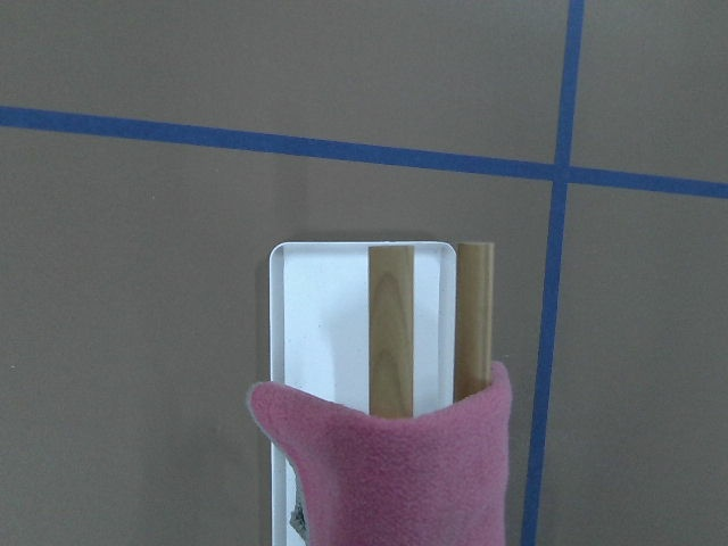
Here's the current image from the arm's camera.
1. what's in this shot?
A pink fuzzy cloth and two flat wooden pieces over a white tray, on a brownish-grey surface marked with crossing blue lines.
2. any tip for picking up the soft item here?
Pinch a fold of the fabric and lift slowly so it doesn't drag anything along with it.
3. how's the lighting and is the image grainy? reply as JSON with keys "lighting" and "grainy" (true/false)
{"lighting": "dim", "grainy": true}
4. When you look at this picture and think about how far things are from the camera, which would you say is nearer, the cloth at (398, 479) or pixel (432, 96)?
the cloth at (398, 479)
